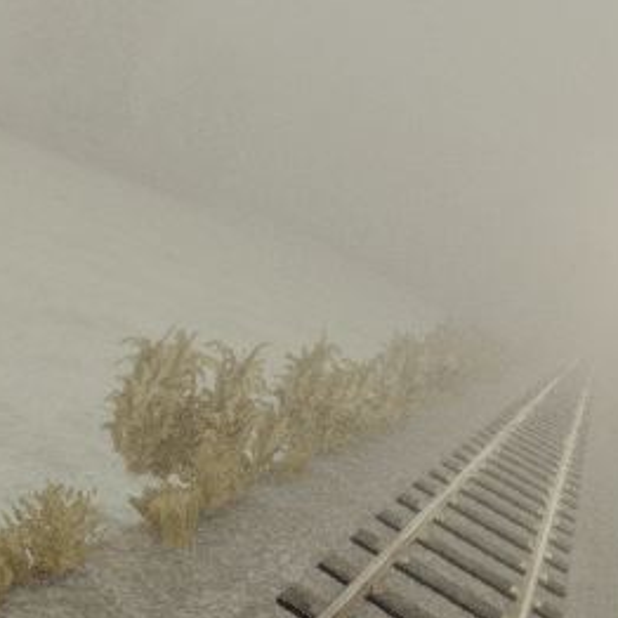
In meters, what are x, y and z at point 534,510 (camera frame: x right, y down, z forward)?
(3.87, 3.45, 12.44)

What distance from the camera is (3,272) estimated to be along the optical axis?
53.5 ft

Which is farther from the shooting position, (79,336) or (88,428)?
(79,336)

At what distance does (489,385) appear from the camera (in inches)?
1029

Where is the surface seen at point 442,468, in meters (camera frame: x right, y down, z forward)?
(2.34, 2.75, 12.74)

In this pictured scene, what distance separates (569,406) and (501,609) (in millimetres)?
22220

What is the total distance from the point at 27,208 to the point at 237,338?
895 centimetres

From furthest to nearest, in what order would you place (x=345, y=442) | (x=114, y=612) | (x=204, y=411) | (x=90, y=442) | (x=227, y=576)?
(x=345, y=442) > (x=90, y=442) > (x=204, y=411) > (x=227, y=576) > (x=114, y=612)

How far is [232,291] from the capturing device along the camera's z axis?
26.3 metres

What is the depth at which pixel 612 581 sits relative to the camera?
11.3m

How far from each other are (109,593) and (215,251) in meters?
28.5

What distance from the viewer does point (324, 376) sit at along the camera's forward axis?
1153 cm

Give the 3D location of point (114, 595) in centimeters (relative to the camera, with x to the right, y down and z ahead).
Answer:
(-146, 222, 598)

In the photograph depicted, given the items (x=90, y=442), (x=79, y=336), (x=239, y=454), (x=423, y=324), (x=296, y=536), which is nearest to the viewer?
(x=296, y=536)

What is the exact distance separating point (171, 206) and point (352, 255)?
29264mm

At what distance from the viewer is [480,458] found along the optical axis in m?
13.5

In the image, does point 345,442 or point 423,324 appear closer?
point 345,442

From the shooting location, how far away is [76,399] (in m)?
11.5

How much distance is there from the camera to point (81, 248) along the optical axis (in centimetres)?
2210

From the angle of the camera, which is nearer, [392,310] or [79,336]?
[79,336]
